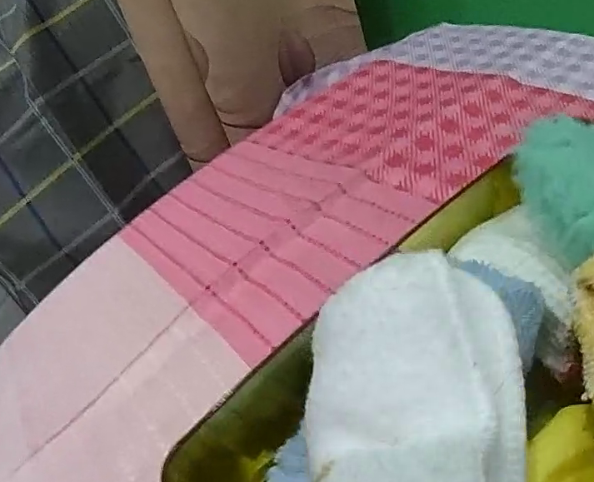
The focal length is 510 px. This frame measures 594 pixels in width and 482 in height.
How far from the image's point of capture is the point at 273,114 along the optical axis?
0.614m

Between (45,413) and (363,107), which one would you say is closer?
(45,413)

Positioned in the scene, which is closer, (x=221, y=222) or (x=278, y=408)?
(x=278, y=408)

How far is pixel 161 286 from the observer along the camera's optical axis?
12.70 inches

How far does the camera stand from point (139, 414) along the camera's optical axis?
0.242m

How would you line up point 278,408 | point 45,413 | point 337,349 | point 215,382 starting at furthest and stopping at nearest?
point 45,413 → point 215,382 → point 278,408 → point 337,349

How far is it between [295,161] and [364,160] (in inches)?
2.40

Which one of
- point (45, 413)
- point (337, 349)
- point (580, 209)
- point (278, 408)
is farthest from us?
point (45, 413)

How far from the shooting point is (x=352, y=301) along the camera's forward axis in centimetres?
11.9

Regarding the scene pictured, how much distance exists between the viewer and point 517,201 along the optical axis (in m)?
0.208

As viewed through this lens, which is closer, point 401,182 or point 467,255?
point 467,255

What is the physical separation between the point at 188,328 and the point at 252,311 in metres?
0.039

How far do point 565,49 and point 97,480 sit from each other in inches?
18.56

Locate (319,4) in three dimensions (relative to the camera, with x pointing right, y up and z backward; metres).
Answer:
(0.016, 0.293, -0.583)

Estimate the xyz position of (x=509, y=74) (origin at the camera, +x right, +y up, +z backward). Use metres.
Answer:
(0.164, 0.145, -0.381)

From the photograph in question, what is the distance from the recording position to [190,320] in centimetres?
28.2

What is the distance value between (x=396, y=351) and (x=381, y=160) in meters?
0.243

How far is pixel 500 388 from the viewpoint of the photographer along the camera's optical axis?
0.095m

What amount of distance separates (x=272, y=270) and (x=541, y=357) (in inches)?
6.54

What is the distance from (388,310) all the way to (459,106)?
290mm

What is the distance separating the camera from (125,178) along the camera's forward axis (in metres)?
0.795

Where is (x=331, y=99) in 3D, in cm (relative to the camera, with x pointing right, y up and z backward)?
(2.8, 12.9, -45.2)

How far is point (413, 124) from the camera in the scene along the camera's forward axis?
361 mm
